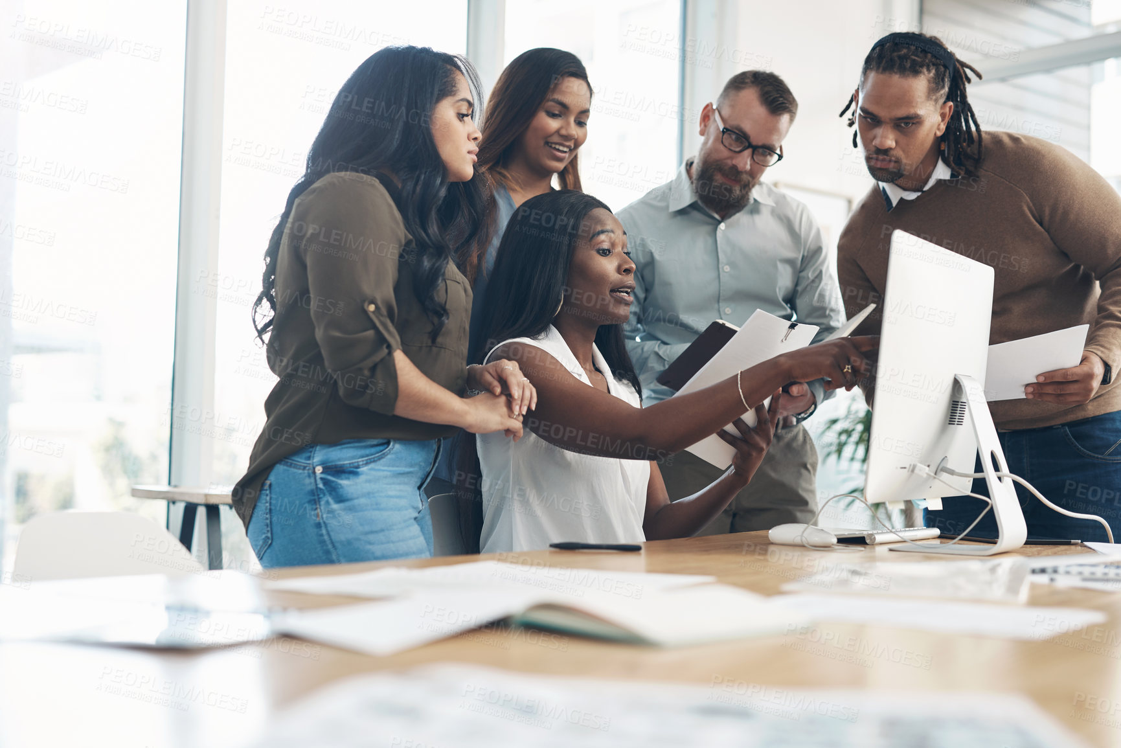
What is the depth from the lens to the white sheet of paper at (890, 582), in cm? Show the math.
Opposite edges: (782, 586), (1028, 585)
Actual size parallel to the image plane ≈ 28.2 cm
Size in pixels = √((1028 − 782)² + (586 − 585)²) = 246 px
Focal length ≈ 890 px
Distance from the camera = focal length × actual size ÷ size in pixels = 890 × 28.2 ÷ 246 = 102.0 cm
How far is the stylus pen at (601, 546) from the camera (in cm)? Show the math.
Opposite edges: (549, 545), (642, 547)
Actual size parallel to the image plane ≈ 13.5 cm
Size in pixels = √((642 − 549)² + (547 − 545)²) = 93 px
Distance from the camera = focal length × actual size ÷ size in pixels = 890 × 13.5 ÷ 93 = 129.2 cm
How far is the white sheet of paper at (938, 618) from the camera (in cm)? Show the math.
Opposite edges: (774, 600), (1105, 618)
Actual size parallel to the image plane ≈ 29.5 cm
Size in pixels = √((1105 − 774)² + (618 − 600)²) = 331 px
Distance from the camera = focal length × actual size ÷ size in pixels = 890 × 29.5 ÷ 331 = 79.3 cm
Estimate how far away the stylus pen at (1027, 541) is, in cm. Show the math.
Opposite edges: (960, 539), (1080, 542)
Actual size parallel to the image plane ≈ 20.6 cm
Size in pixels = √((1080 − 960)² + (542 − 539)²) = 120 px
Distance from the camera = focal length × actual size ÷ size in pixels = 890 × 20.6 ÷ 120 = 152.8 cm
